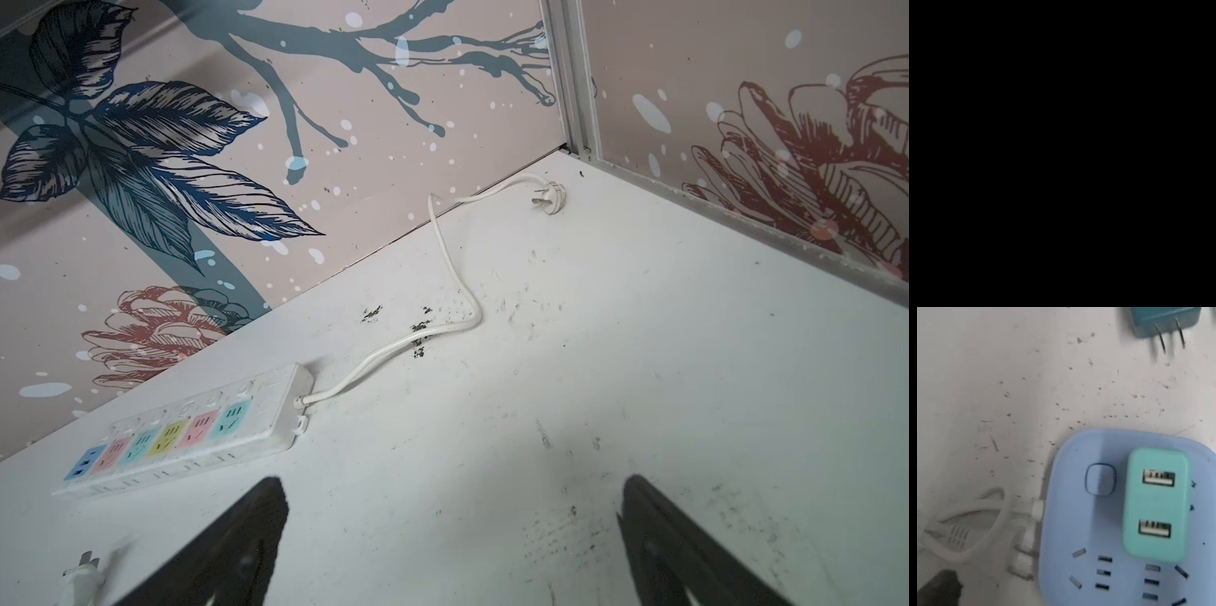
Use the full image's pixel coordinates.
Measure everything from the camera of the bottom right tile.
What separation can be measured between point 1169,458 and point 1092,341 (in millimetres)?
115

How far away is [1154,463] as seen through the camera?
129mm

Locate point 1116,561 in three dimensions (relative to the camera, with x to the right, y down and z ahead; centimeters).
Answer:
(2.8, 4.9, 17.8)

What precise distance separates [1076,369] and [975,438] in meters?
0.082

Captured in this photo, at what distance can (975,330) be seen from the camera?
0.239 m

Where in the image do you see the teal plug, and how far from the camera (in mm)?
(1155,505), 129 mm

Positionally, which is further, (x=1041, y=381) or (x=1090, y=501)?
(x=1041, y=381)

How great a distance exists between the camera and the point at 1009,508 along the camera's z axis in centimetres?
21.7

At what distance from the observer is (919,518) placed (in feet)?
0.811

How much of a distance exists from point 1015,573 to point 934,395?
127 mm

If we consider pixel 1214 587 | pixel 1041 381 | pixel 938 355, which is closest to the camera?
pixel 1214 587

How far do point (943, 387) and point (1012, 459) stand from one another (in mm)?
72

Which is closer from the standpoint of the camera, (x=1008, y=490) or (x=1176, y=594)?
(x=1176, y=594)

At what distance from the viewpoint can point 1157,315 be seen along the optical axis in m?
0.176

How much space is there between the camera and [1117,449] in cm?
17.8

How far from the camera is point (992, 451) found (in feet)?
0.763

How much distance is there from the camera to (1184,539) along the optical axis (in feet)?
0.413

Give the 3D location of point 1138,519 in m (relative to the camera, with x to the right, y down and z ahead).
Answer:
(0.029, 0.022, 0.131)
